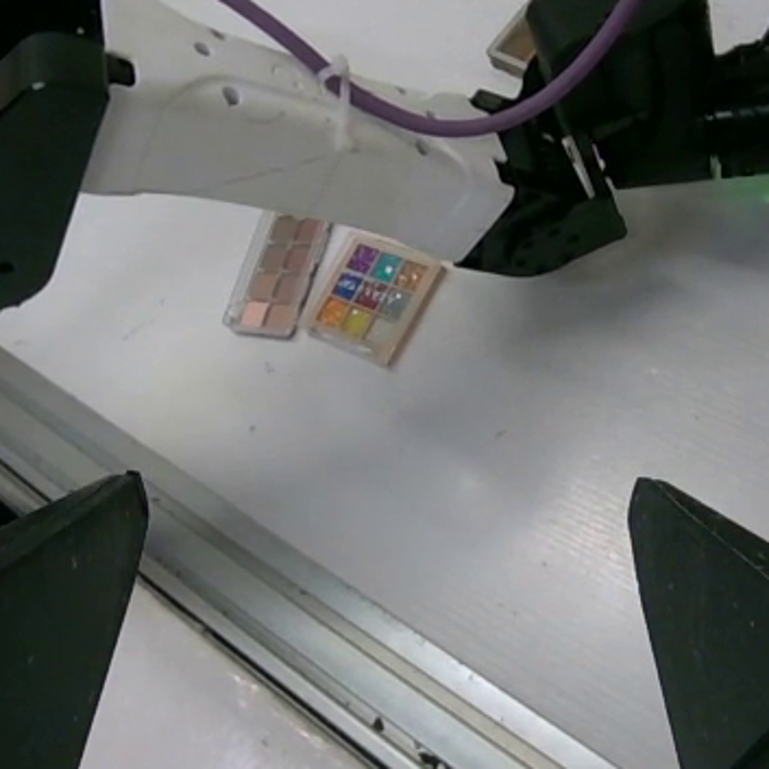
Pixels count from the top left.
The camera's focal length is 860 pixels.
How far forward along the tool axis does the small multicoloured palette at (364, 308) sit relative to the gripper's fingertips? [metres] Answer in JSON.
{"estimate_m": 0.288}

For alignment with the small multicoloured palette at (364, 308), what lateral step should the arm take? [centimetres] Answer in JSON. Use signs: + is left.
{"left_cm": 2.7}

